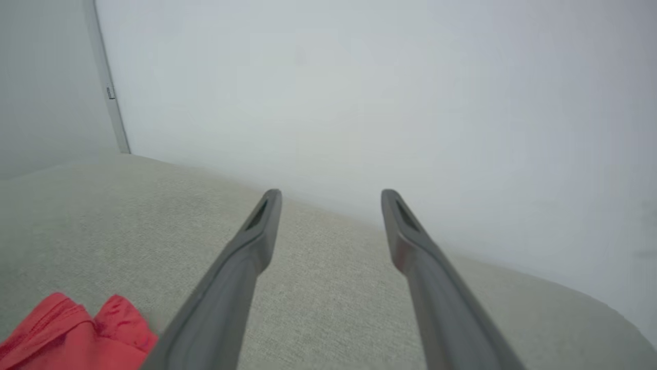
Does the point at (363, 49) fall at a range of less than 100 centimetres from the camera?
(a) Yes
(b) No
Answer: (a) Yes
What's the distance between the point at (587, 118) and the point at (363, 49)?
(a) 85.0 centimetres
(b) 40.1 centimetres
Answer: (b) 40.1 centimetres
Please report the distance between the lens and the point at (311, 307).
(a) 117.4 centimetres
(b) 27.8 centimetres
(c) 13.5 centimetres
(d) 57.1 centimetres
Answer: (b) 27.8 centimetres
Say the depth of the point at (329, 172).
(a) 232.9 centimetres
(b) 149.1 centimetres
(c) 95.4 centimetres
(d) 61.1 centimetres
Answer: (d) 61.1 centimetres
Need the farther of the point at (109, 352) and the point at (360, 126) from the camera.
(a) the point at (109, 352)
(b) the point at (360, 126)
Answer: (b) the point at (360, 126)
